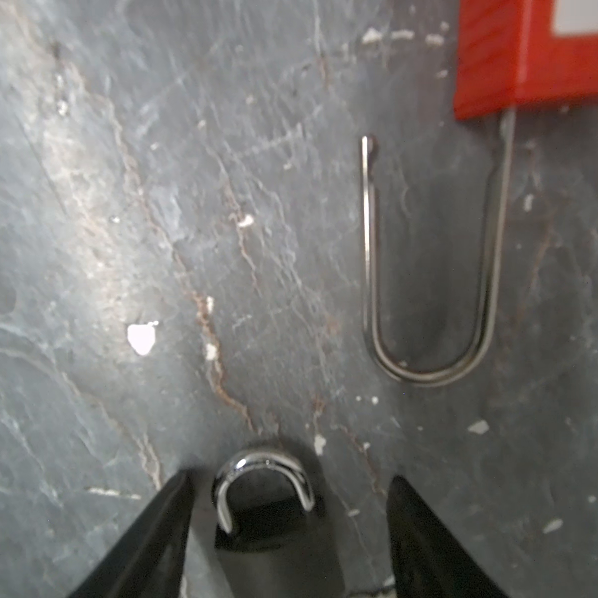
The dark shiny-looped padlock @ [276, 539] has a depth from the camera of 4 inches.
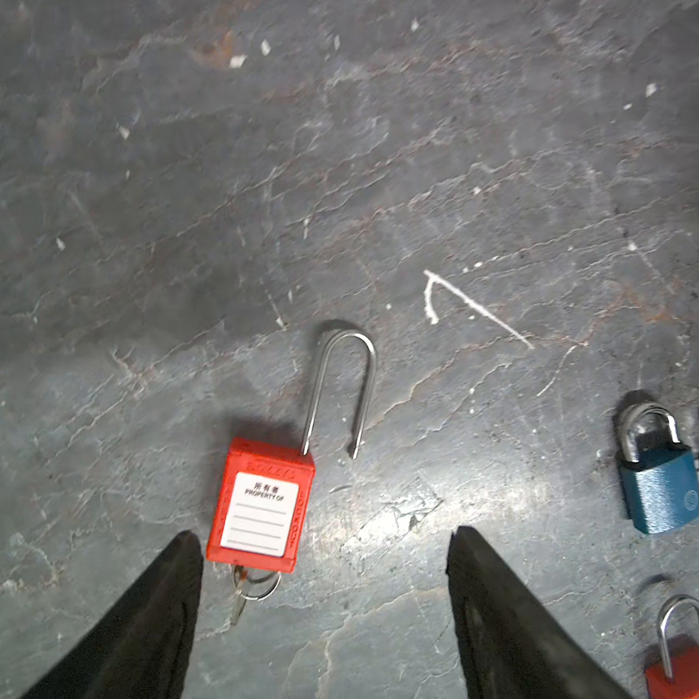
The key @ [249, 590] has a depth from the camera of 7 inches.
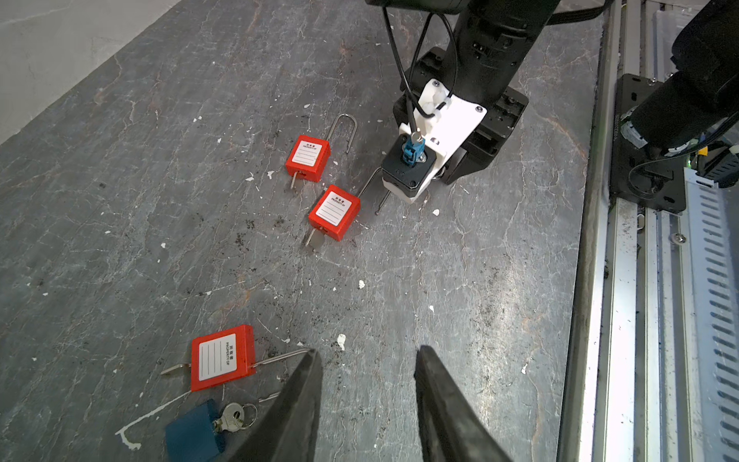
The small silver key @ [231, 416] has a depth from the camera of 8 inches.
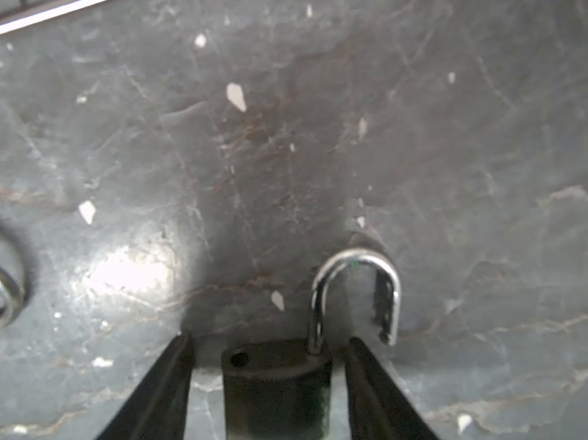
The small dark padlock @ [276, 389] has a depth from the camera of 3 inches.
